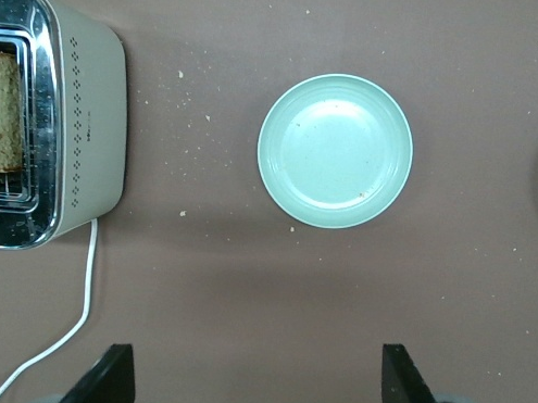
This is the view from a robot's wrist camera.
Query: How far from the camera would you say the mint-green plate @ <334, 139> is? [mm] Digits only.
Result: 558
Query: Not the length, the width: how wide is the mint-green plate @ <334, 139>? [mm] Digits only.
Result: 199
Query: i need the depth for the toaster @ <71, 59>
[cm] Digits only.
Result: 40
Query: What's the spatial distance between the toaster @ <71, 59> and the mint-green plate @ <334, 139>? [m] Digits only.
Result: 0.32
